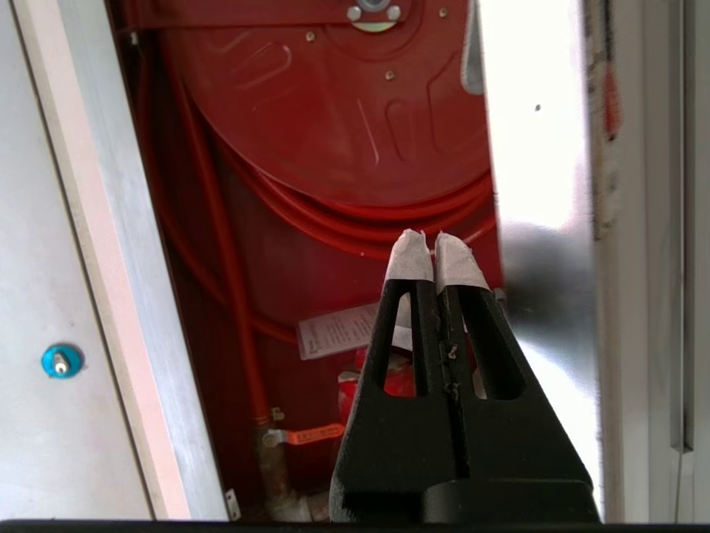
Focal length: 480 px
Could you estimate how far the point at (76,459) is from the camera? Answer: About 73.3cm.
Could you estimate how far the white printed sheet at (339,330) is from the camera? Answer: About 59.4cm.
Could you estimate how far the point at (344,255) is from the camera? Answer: About 67.9cm.
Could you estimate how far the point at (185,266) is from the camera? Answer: About 58.5cm.
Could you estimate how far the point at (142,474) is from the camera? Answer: About 75.8cm.
